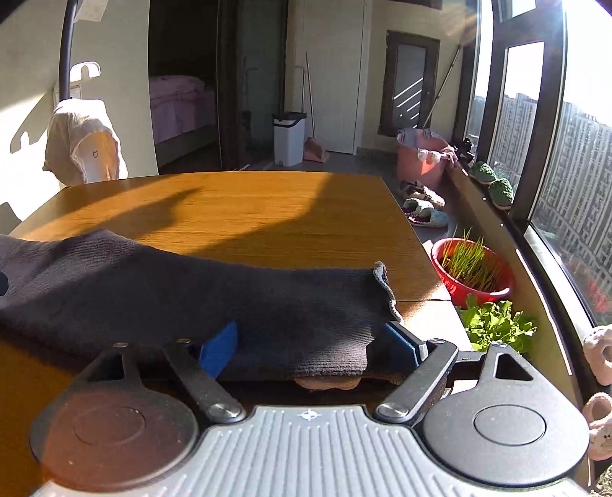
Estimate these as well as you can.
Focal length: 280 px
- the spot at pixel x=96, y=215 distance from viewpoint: 0.301 m
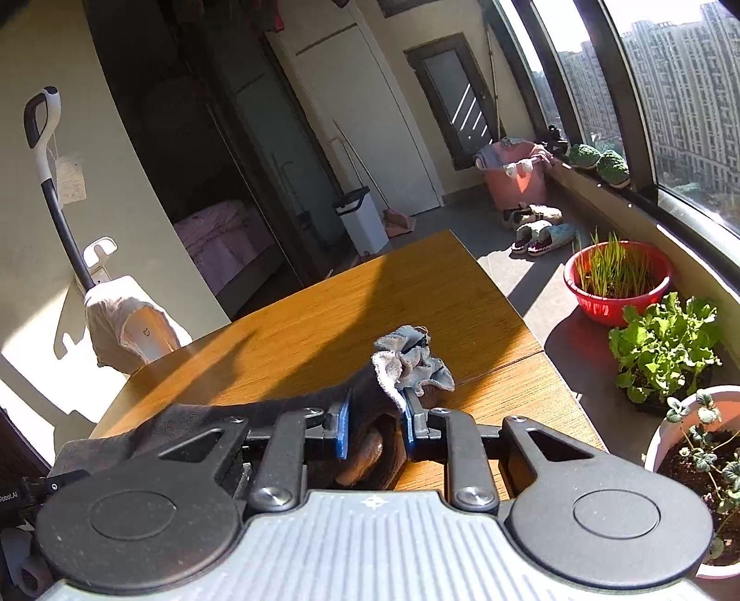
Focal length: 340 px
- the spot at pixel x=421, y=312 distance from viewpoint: 0.291 m
